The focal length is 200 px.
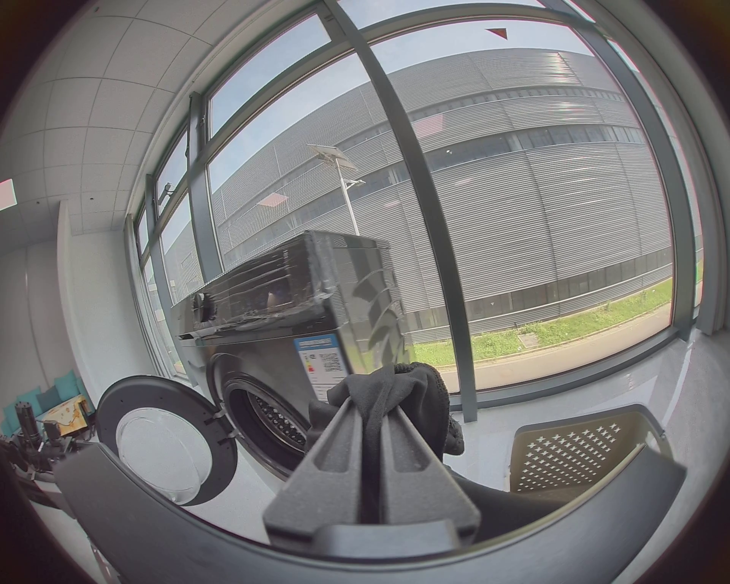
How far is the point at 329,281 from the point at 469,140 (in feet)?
2.820

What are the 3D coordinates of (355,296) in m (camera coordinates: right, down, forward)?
(-0.017, 0.007, 0.296)

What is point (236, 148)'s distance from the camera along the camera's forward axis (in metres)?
1.088

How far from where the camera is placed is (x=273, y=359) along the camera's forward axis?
0.932ft

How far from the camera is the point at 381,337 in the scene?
359mm

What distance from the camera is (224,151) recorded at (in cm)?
114.0

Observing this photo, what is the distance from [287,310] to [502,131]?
3.308 ft

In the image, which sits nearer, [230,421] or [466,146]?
[230,421]

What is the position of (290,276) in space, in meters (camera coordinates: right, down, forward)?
(-0.094, -0.019, 0.234)

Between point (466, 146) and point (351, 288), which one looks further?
point (466, 146)

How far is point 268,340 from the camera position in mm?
276

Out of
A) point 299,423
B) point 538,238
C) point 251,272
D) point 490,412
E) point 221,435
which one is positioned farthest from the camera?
point 490,412

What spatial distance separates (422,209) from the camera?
0.653 metres

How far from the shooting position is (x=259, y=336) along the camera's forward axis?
0.924 feet

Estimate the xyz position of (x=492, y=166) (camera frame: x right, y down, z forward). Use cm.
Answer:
(50.7, -50.3, 63.1)

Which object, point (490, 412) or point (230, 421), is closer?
point (230, 421)

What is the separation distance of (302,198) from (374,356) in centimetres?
95.7

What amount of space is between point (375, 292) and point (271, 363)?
0.747 feet

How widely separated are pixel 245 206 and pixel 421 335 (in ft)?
4.404

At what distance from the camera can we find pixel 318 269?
0.746ft

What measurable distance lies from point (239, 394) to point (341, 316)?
45.4 centimetres

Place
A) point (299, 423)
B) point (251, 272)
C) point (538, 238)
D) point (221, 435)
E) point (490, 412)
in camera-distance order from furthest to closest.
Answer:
point (490, 412) → point (538, 238) → point (221, 435) → point (299, 423) → point (251, 272)

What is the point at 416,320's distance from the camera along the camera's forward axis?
2.846 ft
